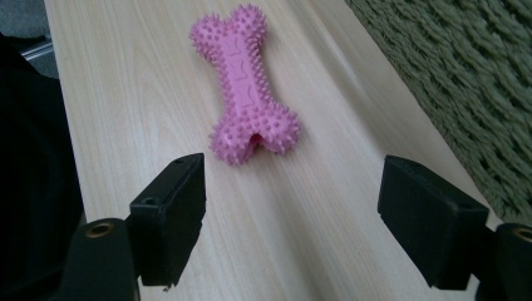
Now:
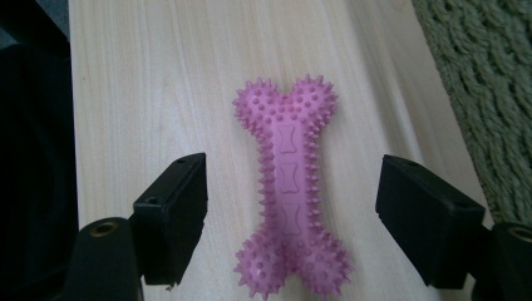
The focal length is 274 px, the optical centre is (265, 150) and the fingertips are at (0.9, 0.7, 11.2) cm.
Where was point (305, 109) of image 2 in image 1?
[242, 25]
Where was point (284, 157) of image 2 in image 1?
[232, 57]
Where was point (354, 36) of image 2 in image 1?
out of view
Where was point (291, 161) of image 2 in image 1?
[238, 58]
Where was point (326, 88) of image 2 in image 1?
[255, 8]
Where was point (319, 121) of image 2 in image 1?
[255, 32]
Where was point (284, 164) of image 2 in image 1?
[234, 62]
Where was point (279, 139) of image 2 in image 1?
[226, 47]
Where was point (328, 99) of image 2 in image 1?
[258, 16]
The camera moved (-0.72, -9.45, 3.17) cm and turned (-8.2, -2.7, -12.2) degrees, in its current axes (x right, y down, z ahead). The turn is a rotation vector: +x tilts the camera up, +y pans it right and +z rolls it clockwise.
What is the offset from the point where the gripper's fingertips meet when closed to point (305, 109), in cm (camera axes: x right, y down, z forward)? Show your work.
In image 1: (242, 25)
Lens distortion: small
With the camera's turn undone = (242, 25) rotated by (8.2, 2.7, 12.2) degrees = (287, -27)
Disparity in y = -27 − 109 = -136 px
Pixels from centre = -27 − 150 = -177 px
Depth = (focal length × move down − pixels from centre × move ahead) ÷ disparity = (274 × (-9.45) − (-177) × 3.17) ÷ (-136) = (-2589.3 − (-561.09)) ÷ (-136) = -2028.21 ÷ (-136) = 14.9 cm
Right of the camera = (x − centre x) × depth ÷ focal length = (305 − 265) × 14.9 ÷ 274 = 2.2 cm
Down from the camera = (y − centre y) × depth ÷ focal length = (109 − 150) × 14.9 ÷ 274 = -2.2 cm
From the fingertips = (right, down, depth) − fingertips = (2.2, -2.2, 14.9) − (0.9, 0.7, 11.2) = (1.3, -2.9, 3.7) cm
Between the fingers? no
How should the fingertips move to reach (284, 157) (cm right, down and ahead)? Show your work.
In image 1: (232, 57)
Lens distortion: small
With the camera's turn undone = (232, 57) rotated by (8.2, 2.7, 12.2) degrees = (269, 7)
Disparity in y = 7 − 157 = -150 px
Pixels from centre = 7 − 150 = -143 px
Depth = (focal length × move down − pixels from centre × move ahead) ÷ disparity = (274 × (-9.45) − (-143) × 3.17) ÷ (-150) = (-2589.3 − (-453.31)) ÷ (-150) = -2135.99 ÷ (-150) = 14.2 cm
Right of the camera = (x − centre x) × depth ÷ focal length = (284 − 265) × 14.2 ÷ 274 = 1.0 cm
Down from the camera = (y − centre y) × depth ÷ focal length = (157 − 150) × 14.2 ÷ 274 = 0.4 cm
From the fingertips = (right, down, depth) − fingertips = (1.0, 0.4, 14.2) − (0.9, 0.7, 11.2) = (0.1, -0.3, 3.0) cm
Between the fingers? no
